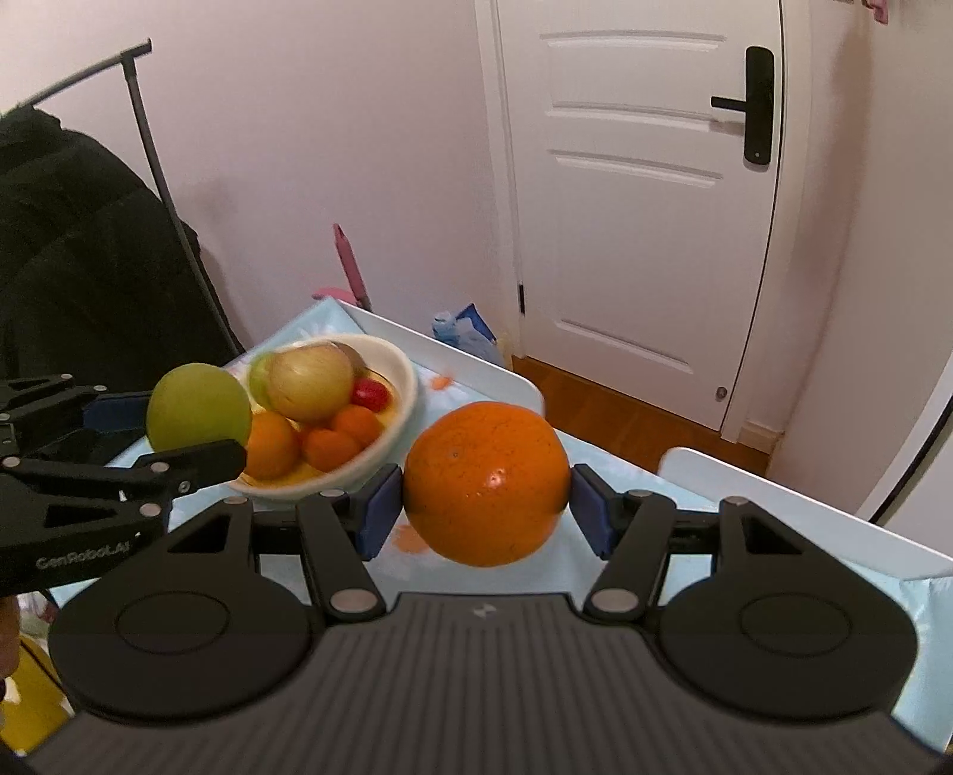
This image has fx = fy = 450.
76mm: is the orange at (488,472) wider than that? nope
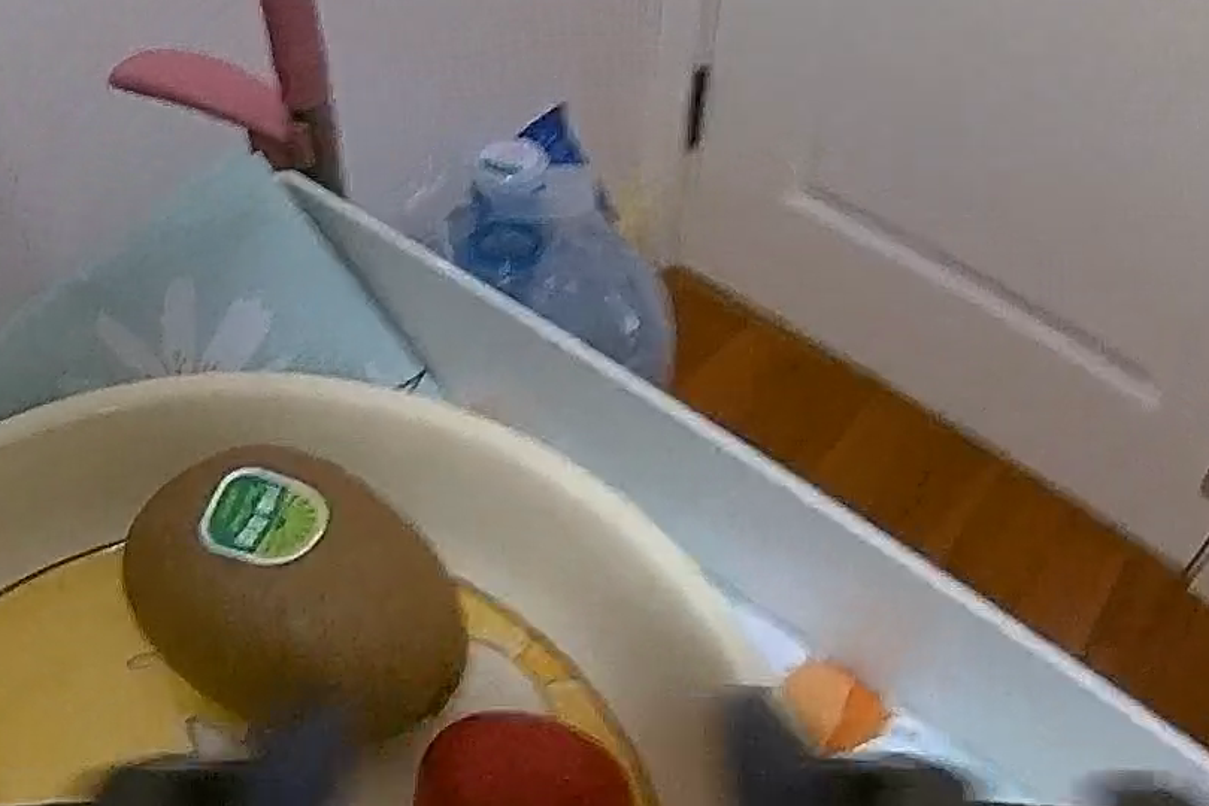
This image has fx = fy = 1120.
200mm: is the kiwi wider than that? nope
